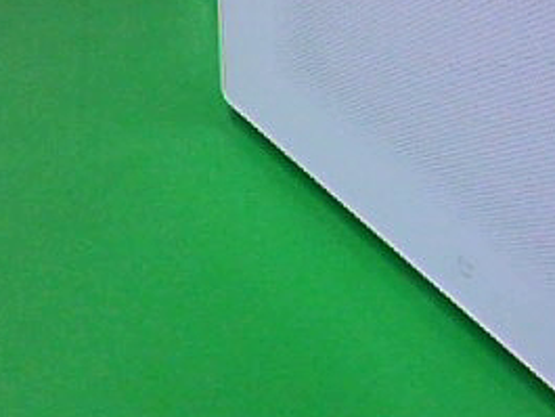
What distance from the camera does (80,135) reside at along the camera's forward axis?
0.52 metres

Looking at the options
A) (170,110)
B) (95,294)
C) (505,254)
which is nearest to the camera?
(505,254)

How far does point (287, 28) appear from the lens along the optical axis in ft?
1.44

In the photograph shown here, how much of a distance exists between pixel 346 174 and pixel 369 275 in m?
0.05

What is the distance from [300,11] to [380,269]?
0.391 ft

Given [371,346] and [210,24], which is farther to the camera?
[210,24]

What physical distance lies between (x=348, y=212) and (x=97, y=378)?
0.455ft

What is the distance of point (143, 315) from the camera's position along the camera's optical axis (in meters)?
0.45

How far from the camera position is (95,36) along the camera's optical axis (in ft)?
1.87

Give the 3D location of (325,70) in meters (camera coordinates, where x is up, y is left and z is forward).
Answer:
(0.058, -0.020, 0.430)

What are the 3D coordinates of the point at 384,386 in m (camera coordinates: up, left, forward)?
(-0.073, -0.044, 0.420)

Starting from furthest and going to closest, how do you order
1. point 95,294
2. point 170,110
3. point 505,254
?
point 170,110
point 95,294
point 505,254

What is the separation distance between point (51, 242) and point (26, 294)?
3.0 cm

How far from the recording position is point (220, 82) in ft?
1.68

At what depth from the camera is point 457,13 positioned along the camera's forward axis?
1.140 feet

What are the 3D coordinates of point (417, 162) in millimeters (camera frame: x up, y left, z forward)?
(18, -56, 409)

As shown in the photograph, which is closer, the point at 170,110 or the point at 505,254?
the point at 505,254

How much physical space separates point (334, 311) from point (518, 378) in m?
0.08

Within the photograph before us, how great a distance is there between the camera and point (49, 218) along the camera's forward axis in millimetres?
483

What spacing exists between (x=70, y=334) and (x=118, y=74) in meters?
0.17

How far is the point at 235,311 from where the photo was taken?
0.45 metres

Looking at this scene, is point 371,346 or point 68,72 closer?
point 371,346

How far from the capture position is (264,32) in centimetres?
45.5
